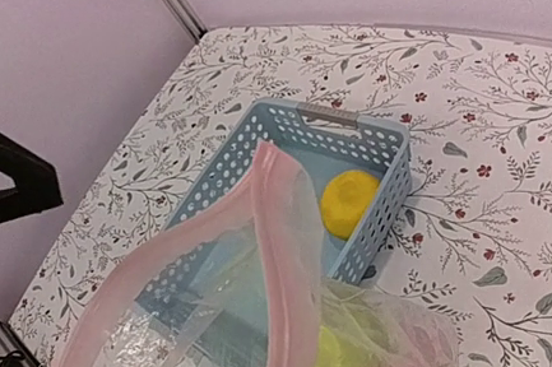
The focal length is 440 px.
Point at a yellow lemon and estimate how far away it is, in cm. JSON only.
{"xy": [348, 194], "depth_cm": 42.3}
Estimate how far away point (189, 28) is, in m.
0.88
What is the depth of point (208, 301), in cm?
50.3
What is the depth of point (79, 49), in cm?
71.7
